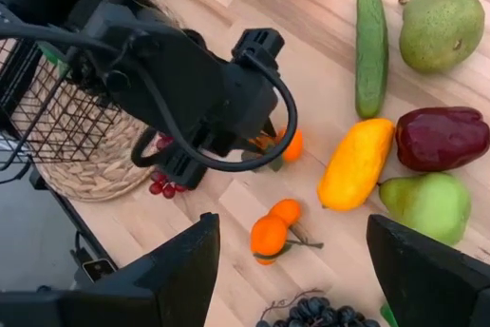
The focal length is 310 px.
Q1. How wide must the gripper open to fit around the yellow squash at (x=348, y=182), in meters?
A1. The yellow squash at (x=348, y=182) is roughly 0.052 meters across.

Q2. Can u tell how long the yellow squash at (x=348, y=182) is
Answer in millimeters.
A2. In the real world, the longest dimension of the yellow squash at (x=348, y=182) is about 111 millimeters.

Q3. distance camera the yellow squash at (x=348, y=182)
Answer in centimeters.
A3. The camera is separated from the yellow squash at (x=348, y=182) by 32.8 centimeters.

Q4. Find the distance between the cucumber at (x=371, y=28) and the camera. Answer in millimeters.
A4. From where the picture was taken, the cucumber at (x=371, y=28) is about 352 millimeters away.

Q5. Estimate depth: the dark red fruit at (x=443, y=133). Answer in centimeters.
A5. The camera is separated from the dark red fruit at (x=443, y=133) by 29.2 centimeters.

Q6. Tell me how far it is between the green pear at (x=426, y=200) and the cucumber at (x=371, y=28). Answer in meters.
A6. In the real scene, the green pear at (x=426, y=200) and the cucumber at (x=371, y=28) are separated by 0.204 meters, point to point.

